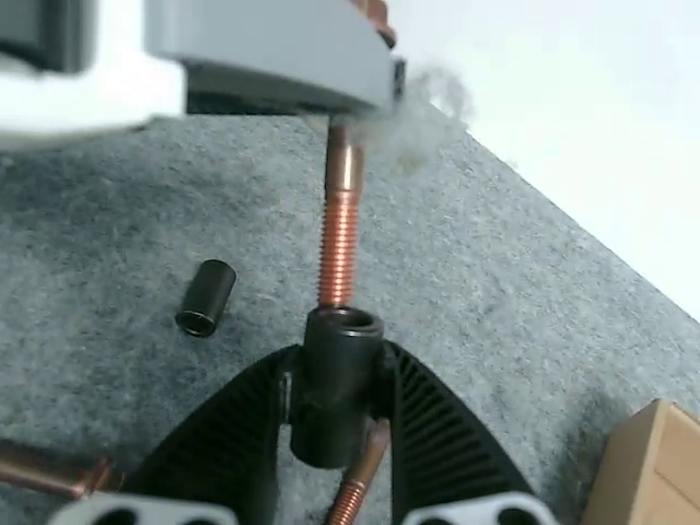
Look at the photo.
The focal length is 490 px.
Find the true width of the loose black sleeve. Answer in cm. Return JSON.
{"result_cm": 2}
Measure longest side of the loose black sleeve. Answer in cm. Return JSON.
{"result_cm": 4}
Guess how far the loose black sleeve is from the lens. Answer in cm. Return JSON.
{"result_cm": 21}
